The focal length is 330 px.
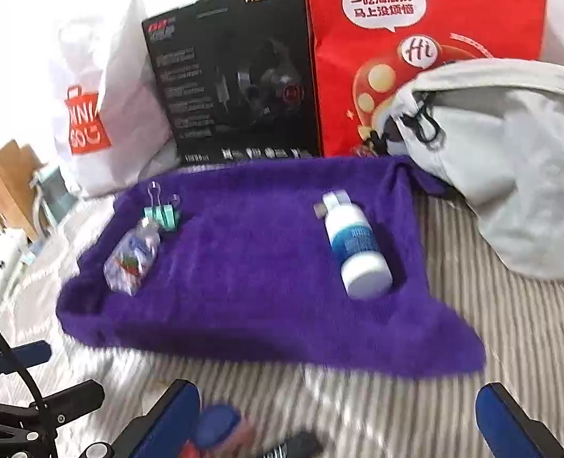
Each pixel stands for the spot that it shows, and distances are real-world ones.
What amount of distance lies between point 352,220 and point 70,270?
0.356 m

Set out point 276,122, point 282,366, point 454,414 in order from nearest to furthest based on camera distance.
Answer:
point 454,414 → point 282,366 → point 276,122

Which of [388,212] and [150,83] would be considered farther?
[150,83]

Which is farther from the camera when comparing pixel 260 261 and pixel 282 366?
pixel 260 261

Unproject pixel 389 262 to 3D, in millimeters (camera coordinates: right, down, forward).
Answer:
(88, 26, 256)

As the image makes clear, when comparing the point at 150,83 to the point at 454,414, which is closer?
the point at 454,414

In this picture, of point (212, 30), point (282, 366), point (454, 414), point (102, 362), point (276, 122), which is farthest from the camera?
point (276, 122)

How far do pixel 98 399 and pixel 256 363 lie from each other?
0.382 ft

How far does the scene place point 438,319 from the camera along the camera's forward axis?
0.177 metres

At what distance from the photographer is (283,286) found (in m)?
0.262

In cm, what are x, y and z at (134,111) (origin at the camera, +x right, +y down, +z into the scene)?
(-19.9, -16.2, 38.3)

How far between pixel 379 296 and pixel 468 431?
120mm

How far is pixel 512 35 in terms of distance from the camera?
0.206m

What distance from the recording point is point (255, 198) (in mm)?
359

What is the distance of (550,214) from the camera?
0.573ft

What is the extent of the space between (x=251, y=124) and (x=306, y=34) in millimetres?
132

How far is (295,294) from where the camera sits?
0.833 ft

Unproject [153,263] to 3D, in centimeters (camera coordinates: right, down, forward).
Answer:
(-13.2, 3.0, 31.5)

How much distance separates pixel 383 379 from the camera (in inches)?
7.48

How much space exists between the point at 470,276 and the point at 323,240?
133 mm

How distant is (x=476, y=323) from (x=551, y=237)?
0.090 metres

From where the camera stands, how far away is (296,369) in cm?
21.0

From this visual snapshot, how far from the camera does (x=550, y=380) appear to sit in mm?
152
